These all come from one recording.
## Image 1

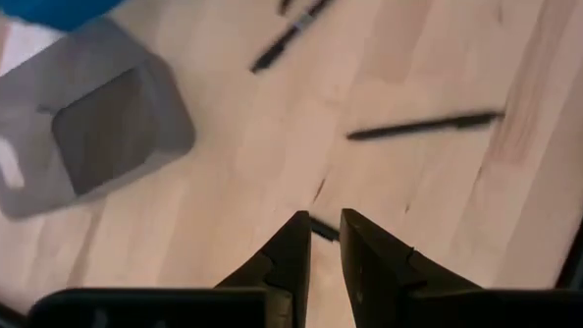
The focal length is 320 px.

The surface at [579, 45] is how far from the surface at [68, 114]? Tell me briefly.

Roughly 55.0 centimetres.

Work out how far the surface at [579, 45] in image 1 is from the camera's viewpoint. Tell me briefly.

28.9 centimetres.

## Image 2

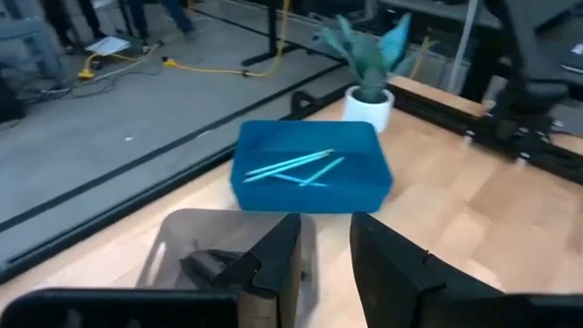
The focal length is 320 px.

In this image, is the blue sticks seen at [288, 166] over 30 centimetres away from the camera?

Yes

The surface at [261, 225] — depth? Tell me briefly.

I'd estimate 43.3 centimetres.

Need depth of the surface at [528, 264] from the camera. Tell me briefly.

Approximately 45.3 centimetres.

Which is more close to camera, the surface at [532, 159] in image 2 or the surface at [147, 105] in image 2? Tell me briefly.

The surface at [532, 159] in image 2.

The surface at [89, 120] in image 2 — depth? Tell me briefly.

Roughly 227.5 centimetres from the viewpoint.

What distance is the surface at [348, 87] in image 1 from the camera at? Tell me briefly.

Around 32.8 centimetres.

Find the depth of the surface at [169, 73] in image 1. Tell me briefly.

The camera is 36.7 centimetres from the surface at [169, 73] in image 1.

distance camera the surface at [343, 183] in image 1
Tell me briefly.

The camera is 32.8 centimetres from the surface at [343, 183] in image 1.

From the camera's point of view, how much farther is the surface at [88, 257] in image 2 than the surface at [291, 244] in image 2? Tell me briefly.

The surface at [88, 257] in image 2 sits 37.6 centimetres further back.

